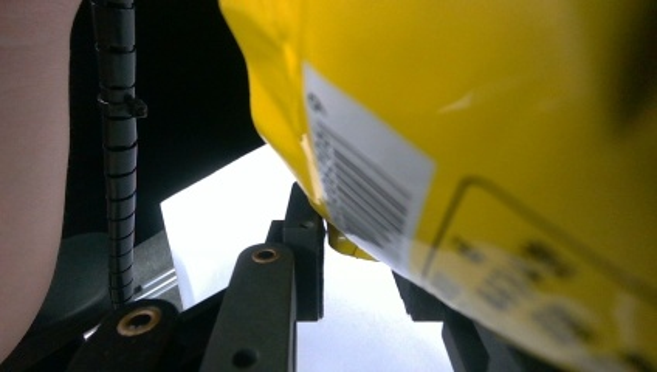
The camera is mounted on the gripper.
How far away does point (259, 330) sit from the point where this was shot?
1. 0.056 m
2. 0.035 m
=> 1. 0.056 m
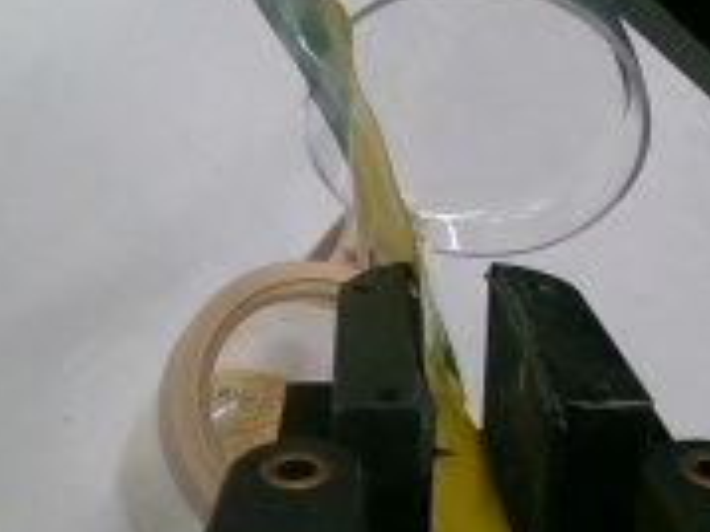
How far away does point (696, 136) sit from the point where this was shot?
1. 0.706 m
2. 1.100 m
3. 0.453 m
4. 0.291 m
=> 3. 0.453 m
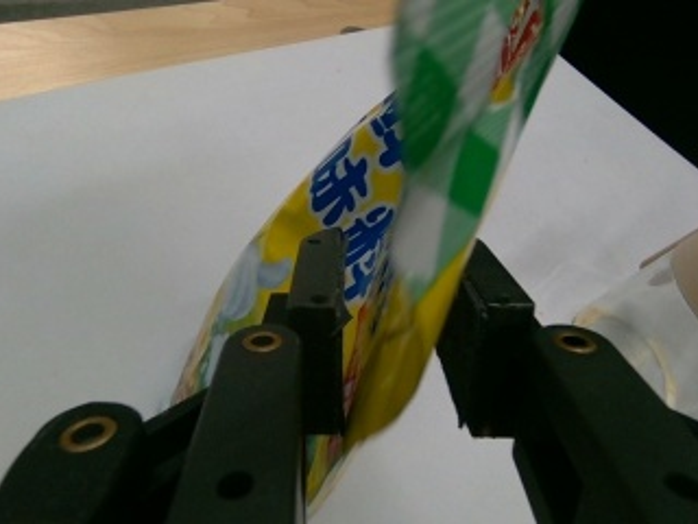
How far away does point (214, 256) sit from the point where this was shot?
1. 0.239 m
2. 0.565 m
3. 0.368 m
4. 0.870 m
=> 1. 0.239 m
